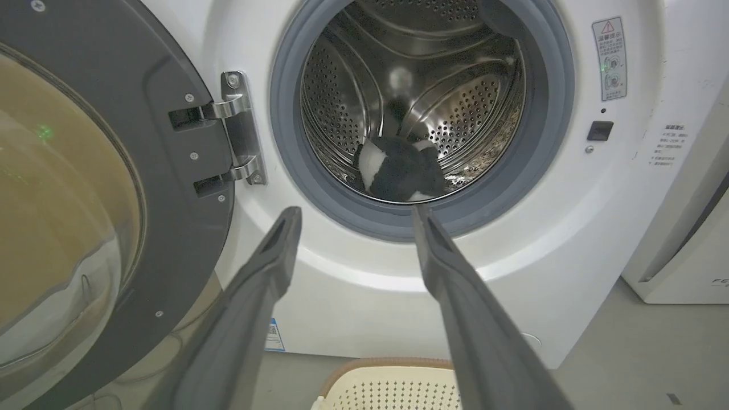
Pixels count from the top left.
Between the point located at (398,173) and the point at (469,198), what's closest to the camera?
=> The point at (469,198)
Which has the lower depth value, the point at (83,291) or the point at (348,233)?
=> The point at (83,291)
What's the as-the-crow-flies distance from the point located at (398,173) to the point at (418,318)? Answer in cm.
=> About 26.8cm
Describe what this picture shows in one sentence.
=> A two-fingered gripper is in front of an open white front-loading washing machine with a black and white soft item in its drum.
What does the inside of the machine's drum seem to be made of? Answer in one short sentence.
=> It seems to be made of shiny metal with small holes in it.
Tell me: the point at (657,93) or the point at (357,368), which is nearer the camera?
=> The point at (657,93)
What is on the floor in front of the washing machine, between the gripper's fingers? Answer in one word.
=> Basket
